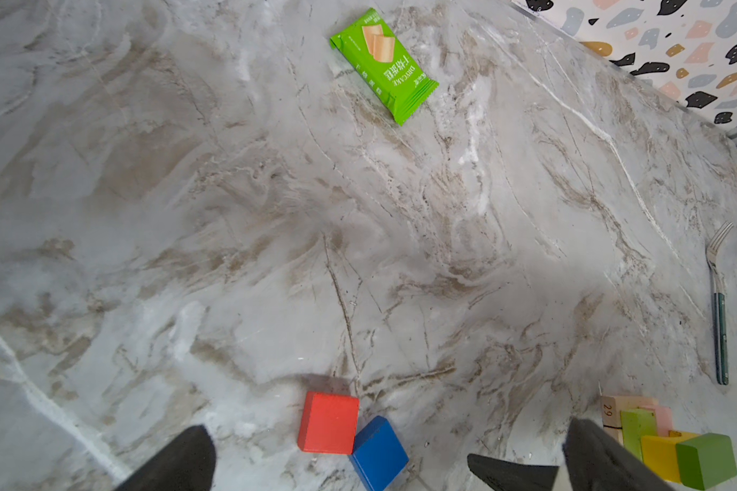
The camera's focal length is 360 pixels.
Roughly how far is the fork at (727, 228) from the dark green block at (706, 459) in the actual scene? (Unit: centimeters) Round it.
44 cm
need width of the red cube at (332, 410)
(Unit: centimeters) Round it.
3 cm
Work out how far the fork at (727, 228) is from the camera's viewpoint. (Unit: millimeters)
573 mm
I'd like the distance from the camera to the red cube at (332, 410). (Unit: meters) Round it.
0.22 m
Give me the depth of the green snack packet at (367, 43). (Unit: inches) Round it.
11 in
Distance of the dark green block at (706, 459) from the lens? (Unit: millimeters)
289 mm
